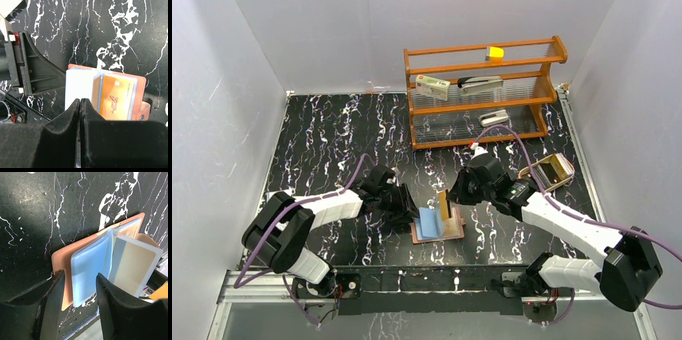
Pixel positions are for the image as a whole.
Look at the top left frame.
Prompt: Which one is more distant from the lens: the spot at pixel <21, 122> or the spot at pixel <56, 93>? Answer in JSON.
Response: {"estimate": "spot at pixel <21, 122>"}

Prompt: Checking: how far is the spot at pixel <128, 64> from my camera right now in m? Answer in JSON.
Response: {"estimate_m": 0.232}

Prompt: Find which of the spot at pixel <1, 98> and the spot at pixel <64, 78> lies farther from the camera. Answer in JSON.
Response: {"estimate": "spot at pixel <1, 98>"}

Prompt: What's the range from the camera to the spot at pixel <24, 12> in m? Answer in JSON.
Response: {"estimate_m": 0.355}

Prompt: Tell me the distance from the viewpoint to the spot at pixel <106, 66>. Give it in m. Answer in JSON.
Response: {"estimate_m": 0.255}

